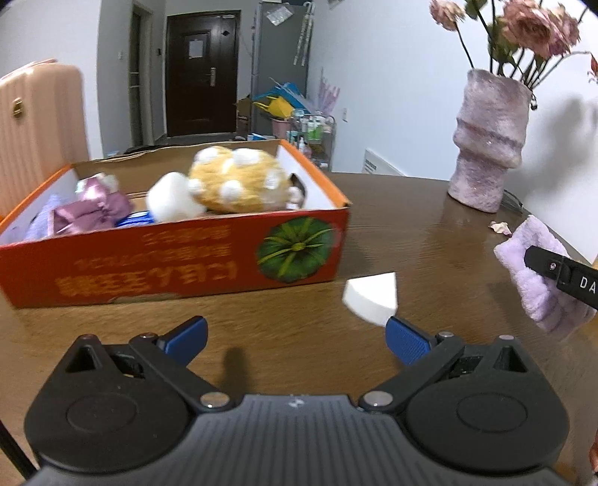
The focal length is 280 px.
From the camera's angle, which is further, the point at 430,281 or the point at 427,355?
the point at 430,281

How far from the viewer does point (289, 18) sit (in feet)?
6.561

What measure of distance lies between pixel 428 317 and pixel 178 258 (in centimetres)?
19.4

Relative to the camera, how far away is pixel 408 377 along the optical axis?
6.8 cm

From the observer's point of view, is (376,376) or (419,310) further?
(419,310)

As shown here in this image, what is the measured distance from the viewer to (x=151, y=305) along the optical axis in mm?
192

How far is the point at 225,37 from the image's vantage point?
10.569 feet

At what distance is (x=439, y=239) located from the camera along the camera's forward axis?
30.8 centimetres

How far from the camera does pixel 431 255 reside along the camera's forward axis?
0.909ft

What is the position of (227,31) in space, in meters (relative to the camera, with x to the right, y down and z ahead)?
(-1.060, -3.287, 3.175)

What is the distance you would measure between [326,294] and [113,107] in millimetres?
2988

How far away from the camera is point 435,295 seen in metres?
0.225

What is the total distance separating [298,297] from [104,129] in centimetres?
276.8

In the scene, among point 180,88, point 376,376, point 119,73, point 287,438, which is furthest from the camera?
point 180,88

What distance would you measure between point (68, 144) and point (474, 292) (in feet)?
1.804

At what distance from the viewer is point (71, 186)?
285 millimetres

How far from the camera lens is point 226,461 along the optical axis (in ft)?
0.127

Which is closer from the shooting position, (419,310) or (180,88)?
(419,310)

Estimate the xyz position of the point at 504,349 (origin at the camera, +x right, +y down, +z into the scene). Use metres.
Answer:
(0.075, 0.036, 0.076)

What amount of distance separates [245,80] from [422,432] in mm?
4609

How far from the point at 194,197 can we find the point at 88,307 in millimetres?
137

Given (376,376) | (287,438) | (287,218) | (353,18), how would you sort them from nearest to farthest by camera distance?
(287,438) < (376,376) < (287,218) < (353,18)

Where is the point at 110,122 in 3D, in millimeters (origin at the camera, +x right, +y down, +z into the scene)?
(-1826, -1235, 2061)
